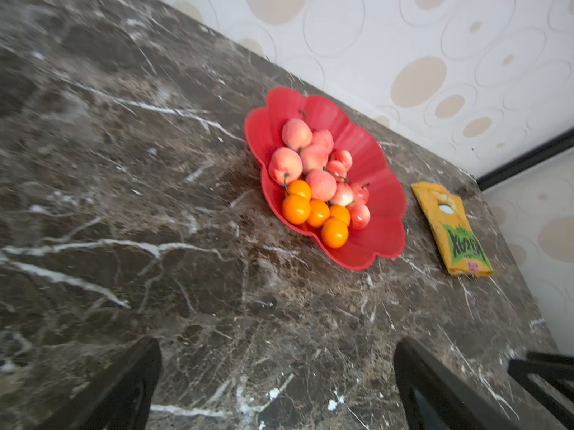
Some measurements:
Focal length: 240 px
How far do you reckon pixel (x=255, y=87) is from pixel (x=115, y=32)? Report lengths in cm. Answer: 19.1 cm
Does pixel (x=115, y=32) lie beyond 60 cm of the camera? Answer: No
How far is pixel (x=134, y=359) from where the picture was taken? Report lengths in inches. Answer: 3.1 in
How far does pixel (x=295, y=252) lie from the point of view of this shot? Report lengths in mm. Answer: 290 mm
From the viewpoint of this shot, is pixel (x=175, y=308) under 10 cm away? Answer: No
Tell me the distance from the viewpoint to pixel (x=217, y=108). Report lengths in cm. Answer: 32.5 cm
